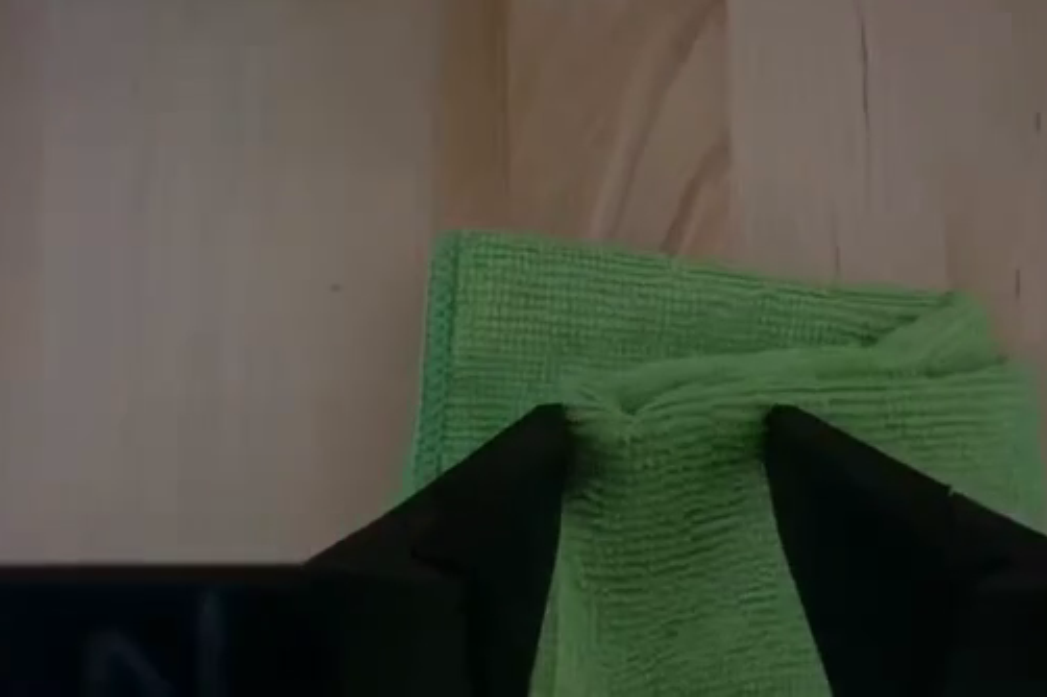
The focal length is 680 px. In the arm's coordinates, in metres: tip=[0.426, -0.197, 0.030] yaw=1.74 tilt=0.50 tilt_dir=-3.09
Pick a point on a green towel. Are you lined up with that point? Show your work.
Green towel: at (668, 343)
Where the gripper would land: (674, 443)
Offset right in the picture ≈ 0.001 m
Offset up in the picture ≈ 0.018 m
Picture right, in the arm's axes = (cos(yaw), sin(yaw)) = (cos(1.74), sin(1.74)) = (-0.168, 0.986)
Picture up, in the arm's axes = (-sin(yaw), cos(yaw)) = (-0.986, -0.168)
Move = offset right × picture right + offset up × picture up = 0.001 × (-0.168, 0.986) + 0.018 × (-0.986, -0.168) = (-0.018, -0.002) m
New position = tip + move = (0.426, -0.197) + (-0.018, -0.002) = (0.408, -0.199) m
Length of the move = √((-0.018)² + (-0.002)²) = 0.018 m
Lined up (within 0.02 m)? 0.018 < 0.02, so yes
